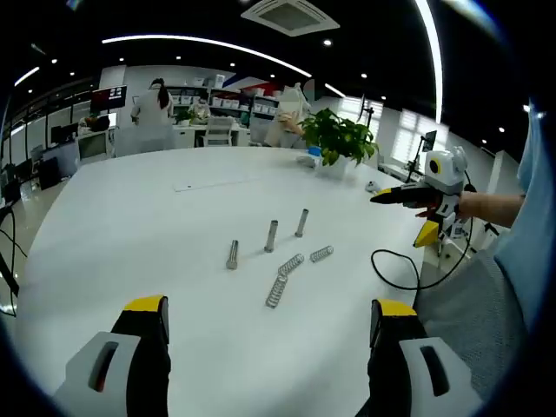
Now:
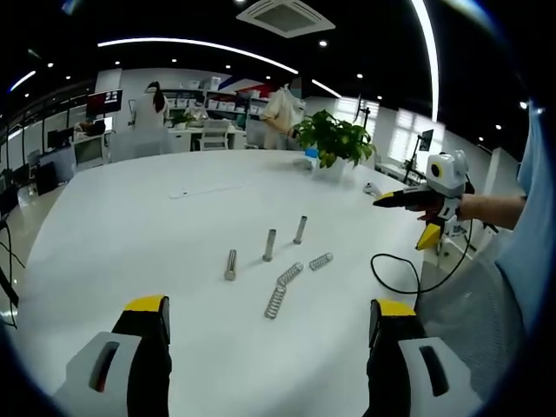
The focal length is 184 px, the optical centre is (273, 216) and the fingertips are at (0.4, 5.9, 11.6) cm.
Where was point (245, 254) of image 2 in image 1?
[246, 245]
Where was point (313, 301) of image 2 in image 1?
[313, 292]
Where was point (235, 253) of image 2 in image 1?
[237, 243]
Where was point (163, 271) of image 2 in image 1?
[165, 262]
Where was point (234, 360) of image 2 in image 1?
[233, 350]
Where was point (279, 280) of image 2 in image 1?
[280, 270]
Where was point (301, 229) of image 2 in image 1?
[302, 223]
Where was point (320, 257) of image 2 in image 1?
[320, 250]
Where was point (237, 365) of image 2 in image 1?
[236, 356]
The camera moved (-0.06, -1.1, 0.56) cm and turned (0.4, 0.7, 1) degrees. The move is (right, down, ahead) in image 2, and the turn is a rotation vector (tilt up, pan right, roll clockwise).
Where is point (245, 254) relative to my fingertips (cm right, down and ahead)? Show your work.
Same point in image 1: (246, 245)
Lens distortion: small
With the camera's turn undone = (246, 245) rotated by (-0.4, -0.7, -1) degrees = (244, 247)
Shift in y = 247 - 254 = -7 px, too small to triangulate
Depth by eye: about 30.6 cm
Right of the camera: about -4.8 cm
Down from the camera: about 6.4 cm
Offset = (right, down, depth) - fingertips = (-4.8, 6.4, 30.6) - (0.4, 5.9, 11.6) = (-5.2, 0.5, 19.0) cm
Between the fingers? no
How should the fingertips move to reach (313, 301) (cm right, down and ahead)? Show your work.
Same point in image 1: (313, 292)
Lens distortion: small
With the camera's turn undone = (313, 292) rotated by (-0.4, -0.7, -1) degrees = (312, 293)
Shift in y = 293 - 301 = -8 px, too small to triangulate
Depth by eye: about 23.9 cm
Right of the camera: about 5.7 cm
Down from the camera: about 12.0 cm
Offset = (right, down, depth) - fingertips = (5.7, 12.0, 23.9) - (0.4, 5.9, 11.6) = (5.3, 6.1, 12.3) cm
Between the fingers? no
